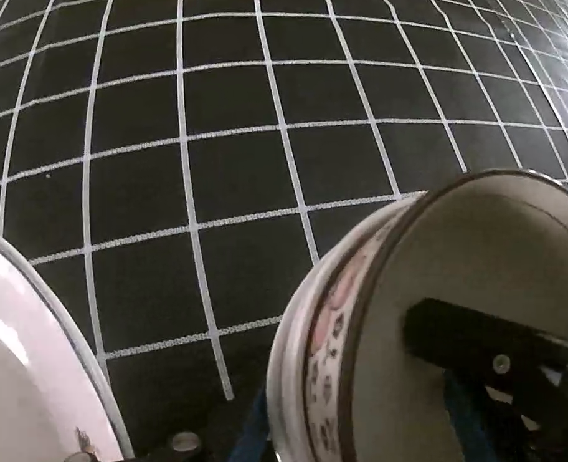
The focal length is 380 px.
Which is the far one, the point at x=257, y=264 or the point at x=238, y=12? the point at x=238, y=12
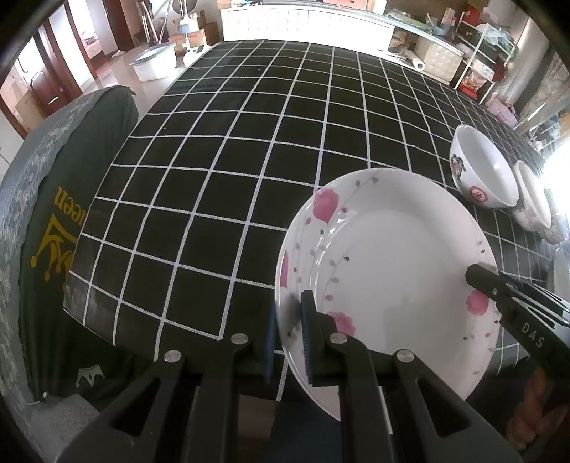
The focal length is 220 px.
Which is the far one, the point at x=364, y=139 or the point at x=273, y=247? the point at x=364, y=139
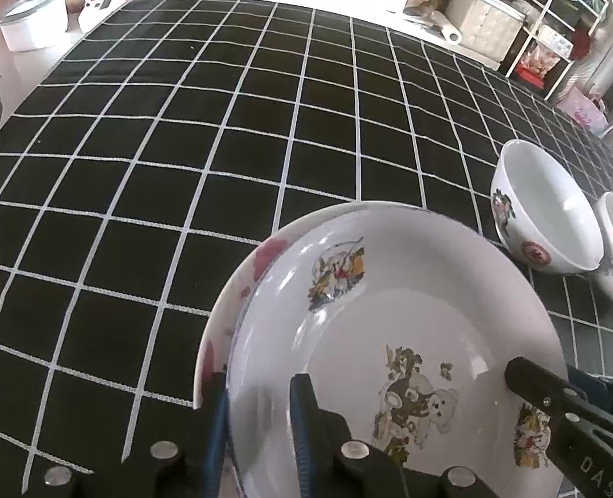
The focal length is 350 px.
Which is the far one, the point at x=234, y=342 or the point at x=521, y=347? the point at x=521, y=347
